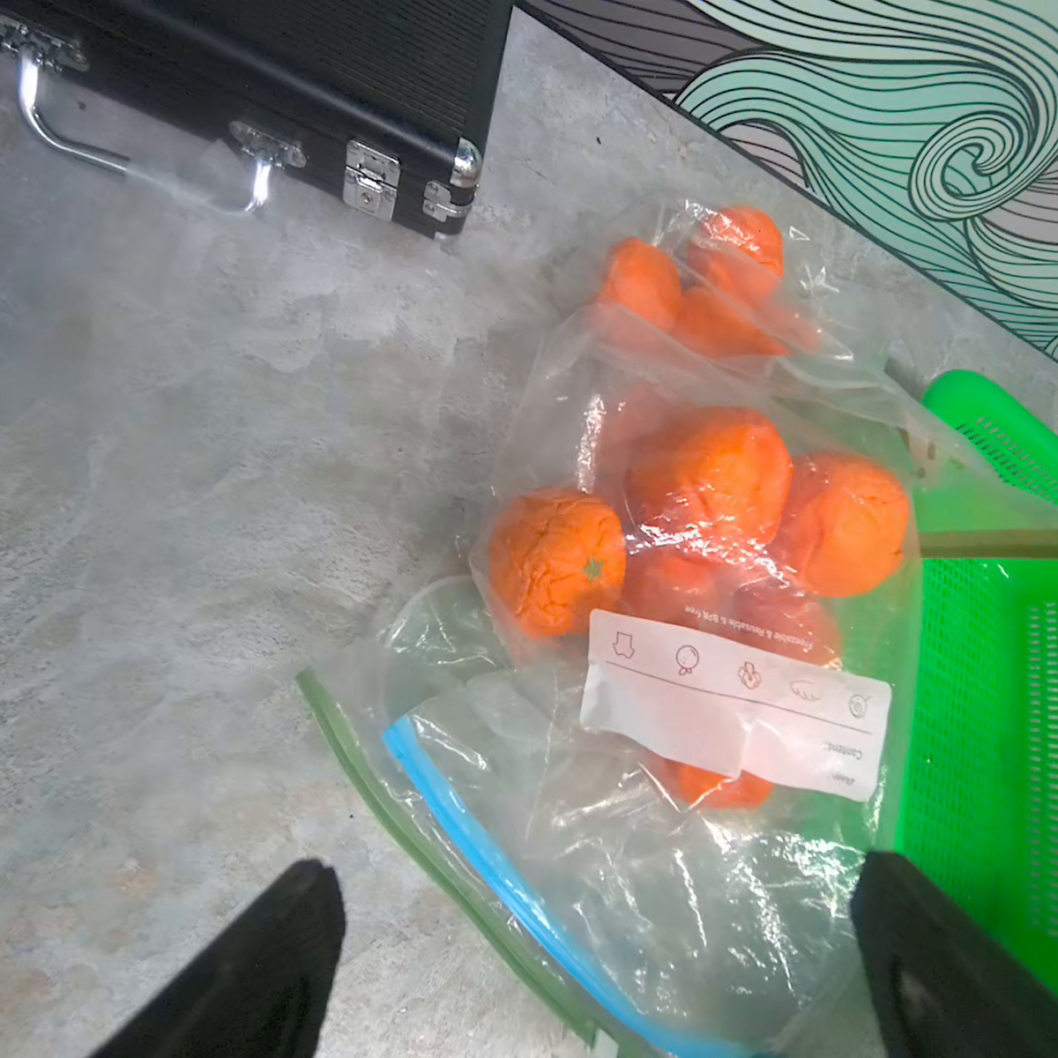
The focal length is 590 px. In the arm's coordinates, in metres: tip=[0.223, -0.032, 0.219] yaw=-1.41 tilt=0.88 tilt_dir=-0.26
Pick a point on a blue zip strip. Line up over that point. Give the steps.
Blue zip strip: pixel (469, 835)
Spot straight below the gripper: (413, 797)
Offset right in the image: about 0.022 m
Offset up in the image: about -0.014 m
Image right, in the arm's axes = (cos(yaw), sin(yaw)) = (cos(-1.41), sin(-1.41)) = (0.160, -0.987)
Image up, in the arm's axes = (-sin(yaw), cos(yaw)) = (0.987, 0.160)
Move = offset right * image right + offset up * image up = 0.022 * (0.160, -0.987) + (-0.014) * (0.987, 0.160) = (-0.010, -0.024) m
Goal = tip + move = (0.223, -0.032) + (-0.010, -0.024) = (0.213, -0.056) m
Distance to move = sqrt((-0.010)^2 + (-0.024)^2) = 0.026 m
Lined up already (within 0.02 m)? 0.026 >= 0.02, so no
